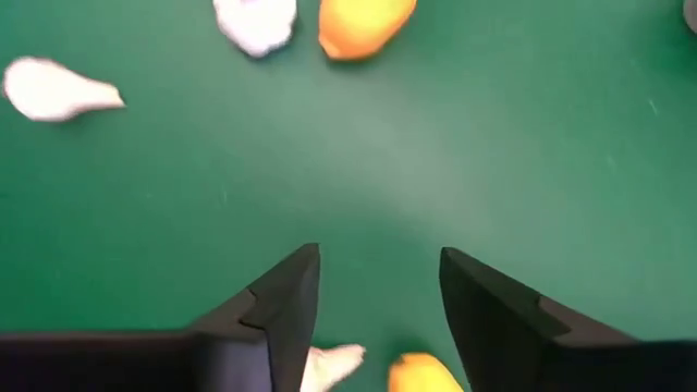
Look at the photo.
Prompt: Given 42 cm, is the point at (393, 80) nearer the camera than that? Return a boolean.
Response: true

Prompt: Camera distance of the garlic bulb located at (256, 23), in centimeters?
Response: 24.4 cm

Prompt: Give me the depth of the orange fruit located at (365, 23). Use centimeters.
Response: 22.5 cm

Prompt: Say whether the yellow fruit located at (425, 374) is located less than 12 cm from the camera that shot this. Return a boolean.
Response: false

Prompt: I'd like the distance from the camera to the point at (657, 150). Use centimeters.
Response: 25.6 cm

